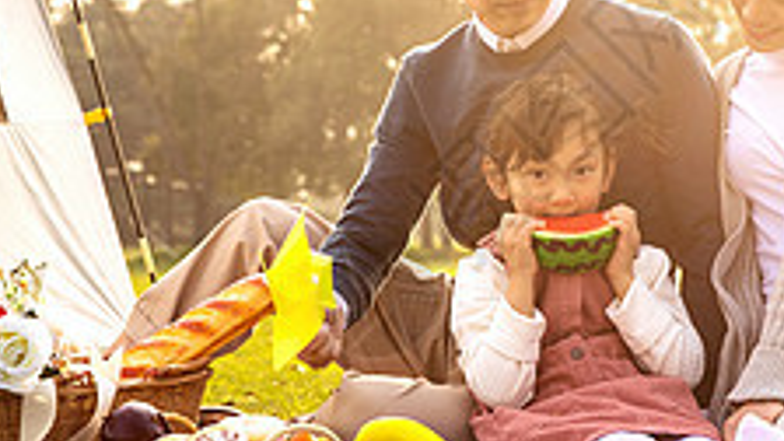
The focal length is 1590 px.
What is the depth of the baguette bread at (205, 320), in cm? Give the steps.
Endpoints: (122, 378), (269, 286)
Actual size ≈ 45.3 cm
Apparent size = √((269 − 122)² + (378 − 286)²) = 173 px
Depth = focal length × actual size ÷ apparent size = 1590 × 45.3 ÷ 173 = 416.3 cm
